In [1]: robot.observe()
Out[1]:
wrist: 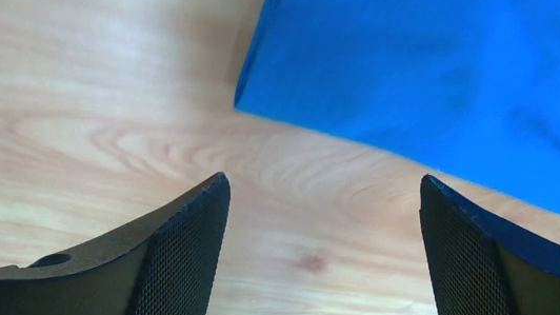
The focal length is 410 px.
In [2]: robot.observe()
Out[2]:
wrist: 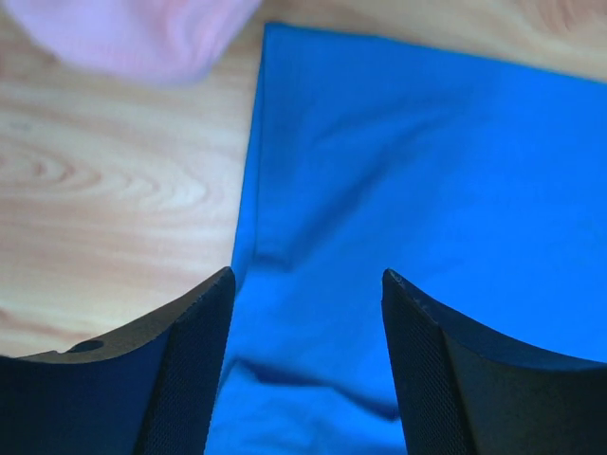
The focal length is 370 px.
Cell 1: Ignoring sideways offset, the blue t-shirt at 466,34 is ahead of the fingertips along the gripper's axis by 8 cm.
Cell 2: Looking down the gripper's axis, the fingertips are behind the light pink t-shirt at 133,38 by 6 cm.
